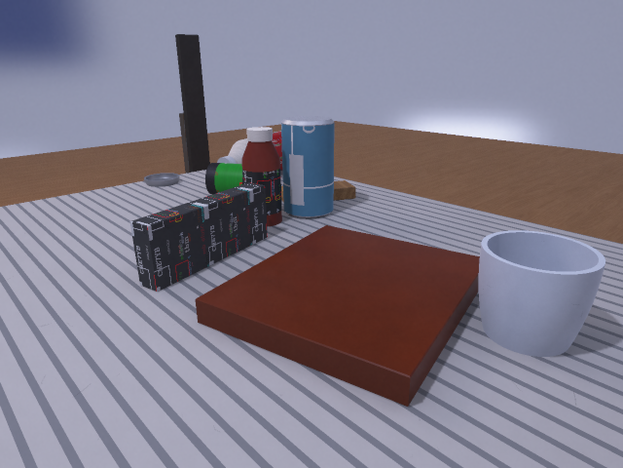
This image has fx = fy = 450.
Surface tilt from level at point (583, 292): 87 degrees
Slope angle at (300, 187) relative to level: 90 degrees
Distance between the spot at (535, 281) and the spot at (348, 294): 0.13 metres
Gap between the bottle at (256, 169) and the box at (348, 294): 0.09 metres
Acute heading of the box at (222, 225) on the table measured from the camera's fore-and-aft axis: 33 degrees
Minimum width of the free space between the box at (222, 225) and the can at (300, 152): 0.07 metres
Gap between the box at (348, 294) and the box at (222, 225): 0.07 metres
